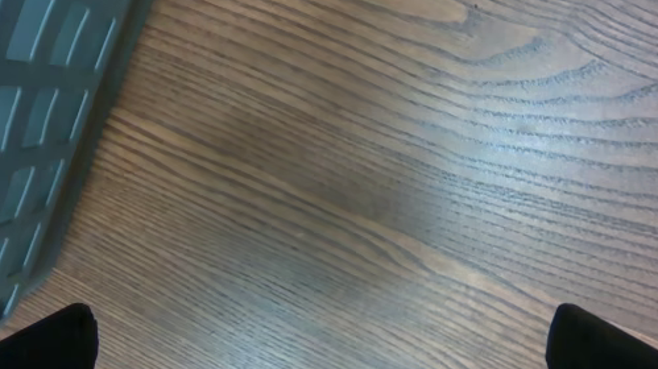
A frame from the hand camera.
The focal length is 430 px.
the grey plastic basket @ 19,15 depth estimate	5.7 inches.
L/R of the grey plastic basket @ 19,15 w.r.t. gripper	Left.
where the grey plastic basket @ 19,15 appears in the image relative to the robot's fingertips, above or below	Above.
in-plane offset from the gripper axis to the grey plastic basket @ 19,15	Left: 4.0 inches / up: 2.3 inches.
